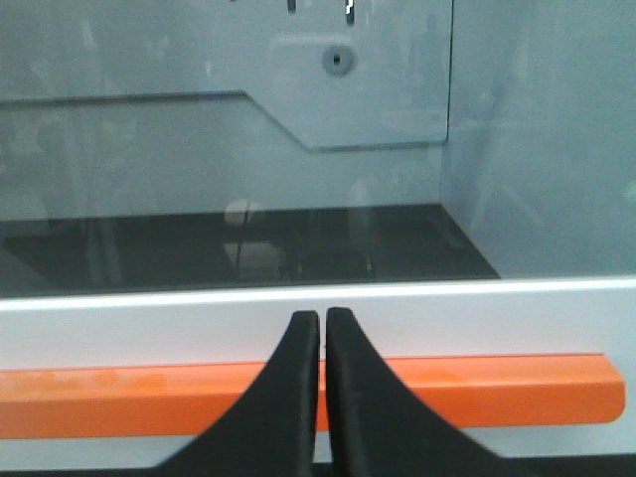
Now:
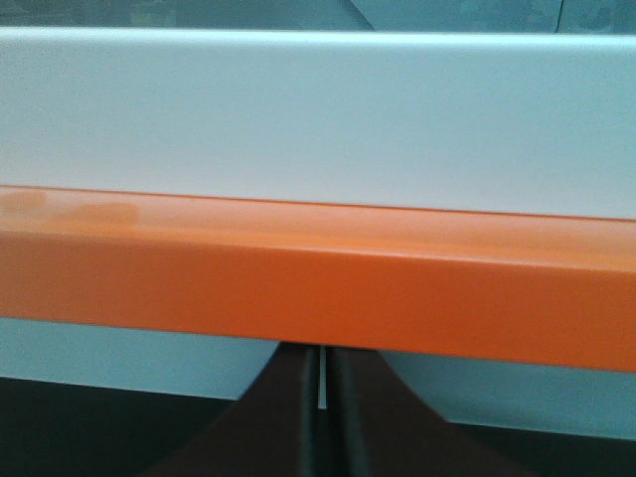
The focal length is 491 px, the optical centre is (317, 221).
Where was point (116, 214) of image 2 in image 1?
[160, 369]
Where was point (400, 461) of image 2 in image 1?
on the gripper
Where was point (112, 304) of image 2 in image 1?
[162, 411]
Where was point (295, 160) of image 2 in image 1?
[238, 334]
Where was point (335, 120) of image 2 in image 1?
[253, 317]
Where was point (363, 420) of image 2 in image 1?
on the gripper
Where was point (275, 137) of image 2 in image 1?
[228, 325]
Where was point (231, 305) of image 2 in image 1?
[214, 406]
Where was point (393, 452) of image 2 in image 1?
on the gripper
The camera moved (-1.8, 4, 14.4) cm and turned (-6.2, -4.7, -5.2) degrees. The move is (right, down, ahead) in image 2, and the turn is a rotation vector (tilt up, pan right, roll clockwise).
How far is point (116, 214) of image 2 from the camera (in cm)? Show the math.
In image 1: (160, 369)
Lens distortion: small
Corrected for the turn = (160, 369) rotated by (6.2, 4.7, 5.2) degrees = (197, 298)
Disparity in y = 298 − 214 = 84 px
Pixels from centre = 298 − 221 = 77 px
Depth = (focal length × move down − pixels from centre × move ahead) / disparity = (491 × 4 − 77 × 14.4) / 84 = (1964 − 1108.8) / 84 = 855.2 / 84 = 10.2 cm
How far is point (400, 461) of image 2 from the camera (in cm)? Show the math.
In image 1: it moves with the camera, so can't triangulate
Depth ≈ 6.3 cm
